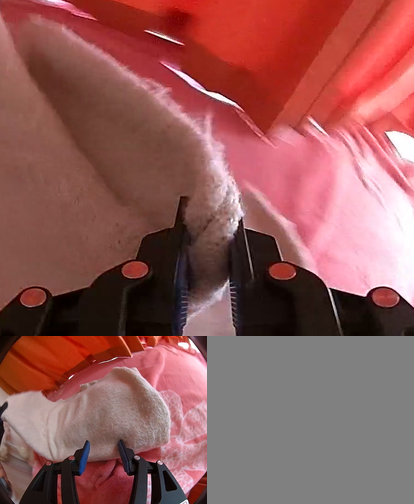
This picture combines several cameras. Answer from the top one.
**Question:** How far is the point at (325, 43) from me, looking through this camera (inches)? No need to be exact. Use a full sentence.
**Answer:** The camera is separated from the point at (325, 43) by 19 in.

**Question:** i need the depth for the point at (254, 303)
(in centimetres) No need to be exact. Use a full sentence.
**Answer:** From the lens, the point at (254, 303) is about 8 cm away.

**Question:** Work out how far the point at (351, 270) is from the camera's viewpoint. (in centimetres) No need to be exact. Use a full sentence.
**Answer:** The z-distance from the camera to the point at (351, 270) is 51 cm.

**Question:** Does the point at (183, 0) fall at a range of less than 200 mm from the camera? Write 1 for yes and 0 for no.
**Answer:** 0

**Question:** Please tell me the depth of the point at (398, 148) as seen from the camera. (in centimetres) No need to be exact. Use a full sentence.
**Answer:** The point at (398, 148) lies at roughly 98 cm from the camera.

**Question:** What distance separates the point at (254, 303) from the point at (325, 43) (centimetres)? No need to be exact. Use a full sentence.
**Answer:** The segment joining the point at (254, 303) and the point at (325, 43) has a length of 48 cm.

